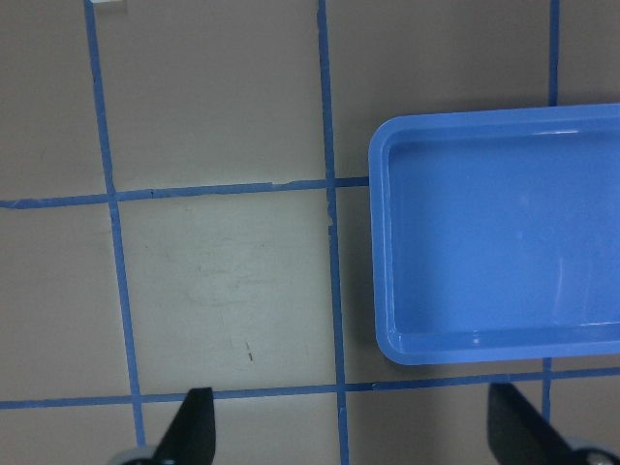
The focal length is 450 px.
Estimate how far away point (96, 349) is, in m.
0.520
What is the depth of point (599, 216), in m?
0.494
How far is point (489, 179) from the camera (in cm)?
48.9
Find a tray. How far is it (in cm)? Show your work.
Pixel: (505, 242)
Edge pixels: (492, 111), (504, 360)
Apparent size = √((504 - 492)² + (360 - 111)²) = 249 px
True size ≈ 26.5 cm
Depth = focal length × true size / apparent size = 450 × 26.5 / 249 = 47.9 cm
